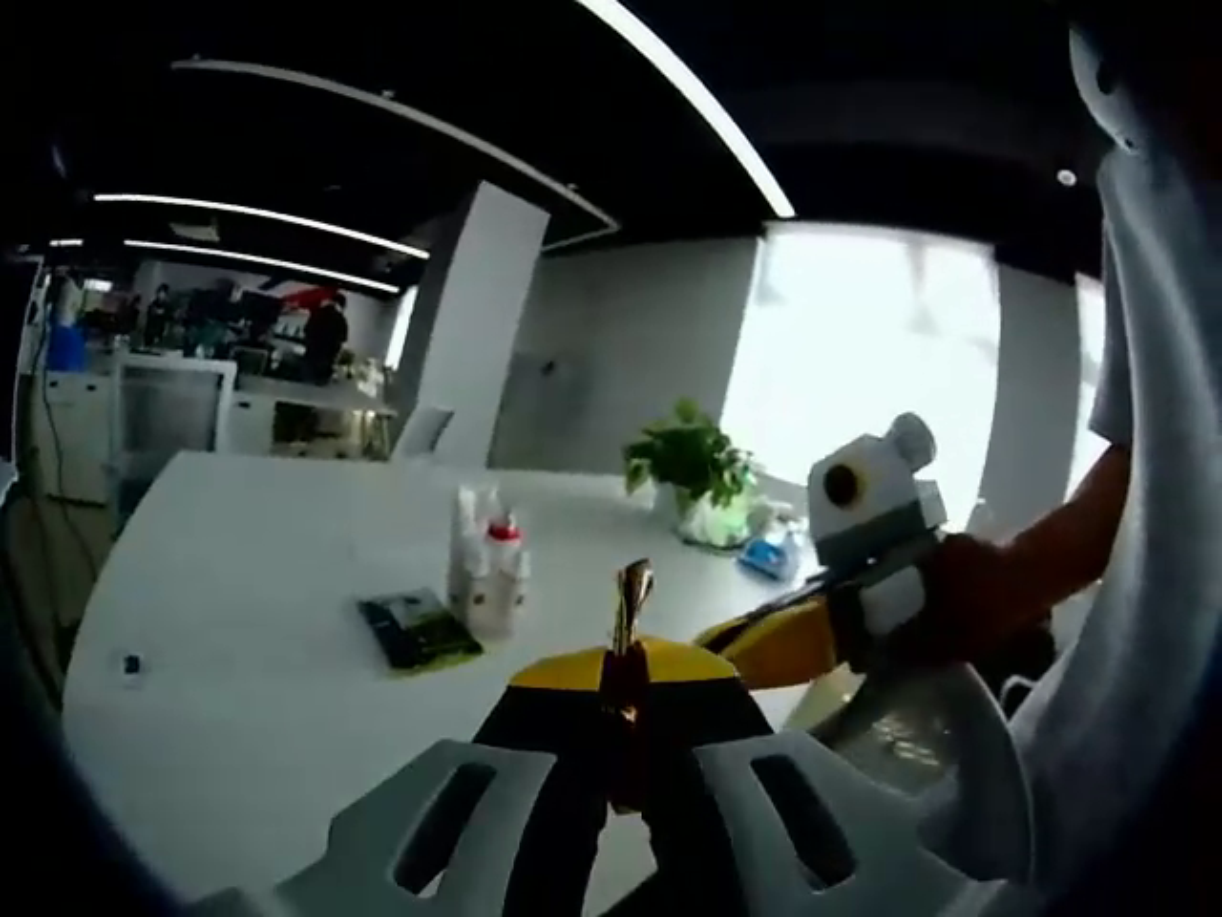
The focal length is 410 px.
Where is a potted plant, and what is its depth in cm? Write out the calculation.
Pixel: (680, 453)
Edges: (644, 428), (722, 507)
Size in the image = sqrt((722 - 644)**2 + (507 - 428)**2) = 111 px
Actual size ~ 33.4 cm
Distance = focal length * actual size / size in the image = 410 * 33.4 / 111 = 123.4 cm
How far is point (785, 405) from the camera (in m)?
2.456
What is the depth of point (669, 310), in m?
3.008
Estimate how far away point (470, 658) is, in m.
0.391
